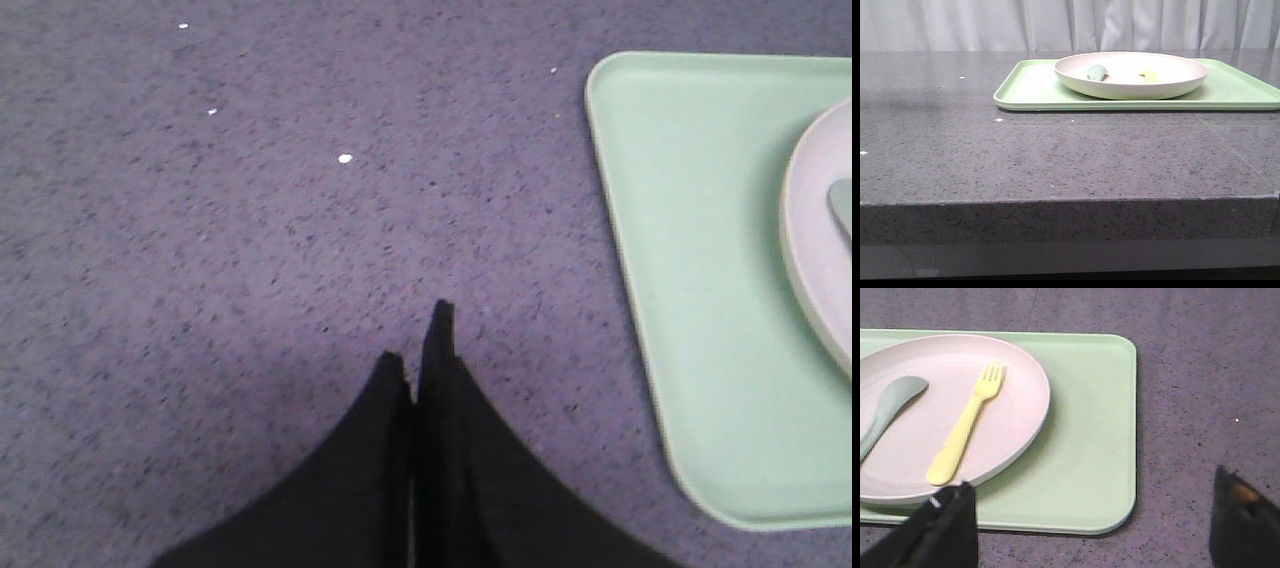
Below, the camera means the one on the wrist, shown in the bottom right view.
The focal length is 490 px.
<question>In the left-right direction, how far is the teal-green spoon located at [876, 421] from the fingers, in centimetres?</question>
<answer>left by 19.7</answer>
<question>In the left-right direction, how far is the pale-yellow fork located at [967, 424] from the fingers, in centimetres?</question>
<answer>left by 11.3</answer>
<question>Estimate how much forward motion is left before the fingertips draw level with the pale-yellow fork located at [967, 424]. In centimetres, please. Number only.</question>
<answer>32.6</answer>
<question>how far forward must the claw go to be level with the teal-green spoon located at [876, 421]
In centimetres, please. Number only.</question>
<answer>32.2</answer>
